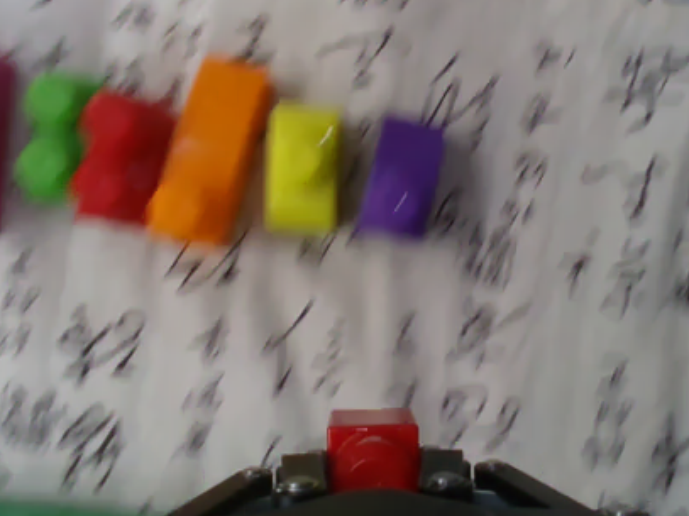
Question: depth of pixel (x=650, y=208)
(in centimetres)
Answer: About 38 cm from the camera.

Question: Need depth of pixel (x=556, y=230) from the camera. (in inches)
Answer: Somewhere near 15 in.

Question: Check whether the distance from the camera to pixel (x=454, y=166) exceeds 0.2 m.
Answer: Yes

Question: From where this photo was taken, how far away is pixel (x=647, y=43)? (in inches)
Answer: 15 in or so.

